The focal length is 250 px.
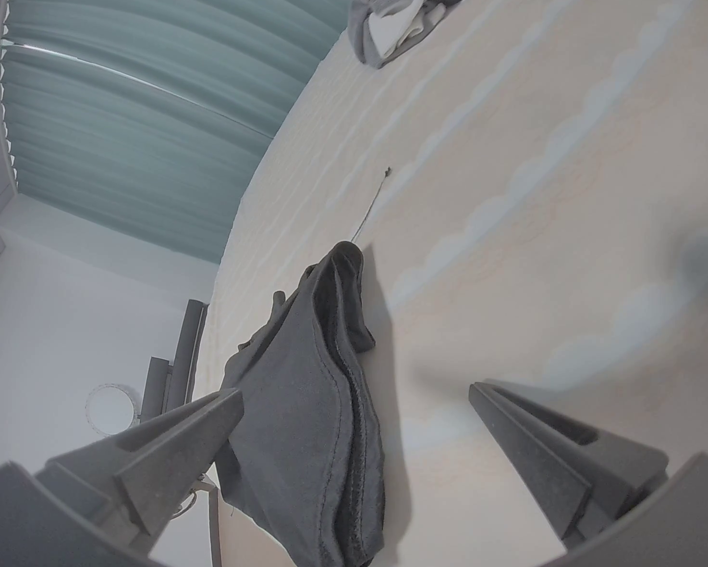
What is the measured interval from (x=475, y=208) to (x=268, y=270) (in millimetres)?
344

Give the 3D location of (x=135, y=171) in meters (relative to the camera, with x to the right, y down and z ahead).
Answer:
(-1.717, -0.849, 1.428)

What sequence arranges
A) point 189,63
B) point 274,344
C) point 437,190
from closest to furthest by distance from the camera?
point 437,190 < point 274,344 < point 189,63

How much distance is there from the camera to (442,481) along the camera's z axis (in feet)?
0.297

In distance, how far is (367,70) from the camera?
31.2 centimetres

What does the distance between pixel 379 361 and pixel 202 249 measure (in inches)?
104.72

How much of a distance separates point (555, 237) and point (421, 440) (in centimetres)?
10.6

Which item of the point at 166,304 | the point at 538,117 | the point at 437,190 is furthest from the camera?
the point at 166,304

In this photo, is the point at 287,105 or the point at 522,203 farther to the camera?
the point at 287,105

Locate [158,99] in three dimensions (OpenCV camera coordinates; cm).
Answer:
(-124.3, -114.3, 106.6)

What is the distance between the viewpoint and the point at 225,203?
6.122 ft

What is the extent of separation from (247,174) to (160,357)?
1.853 m

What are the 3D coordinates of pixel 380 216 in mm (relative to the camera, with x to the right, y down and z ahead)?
(20, -50, 182)

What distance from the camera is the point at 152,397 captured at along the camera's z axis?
5.384 feet

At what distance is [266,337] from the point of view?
243 millimetres

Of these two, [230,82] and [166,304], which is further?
[166,304]

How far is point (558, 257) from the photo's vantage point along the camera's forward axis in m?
0.080

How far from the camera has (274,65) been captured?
42.12 inches

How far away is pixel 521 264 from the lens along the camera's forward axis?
0.092 metres

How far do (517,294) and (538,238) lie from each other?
0.025m

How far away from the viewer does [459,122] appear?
0.451 feet

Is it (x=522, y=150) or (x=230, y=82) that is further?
(x=230, y=82)

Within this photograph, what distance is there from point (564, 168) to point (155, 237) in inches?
112.46
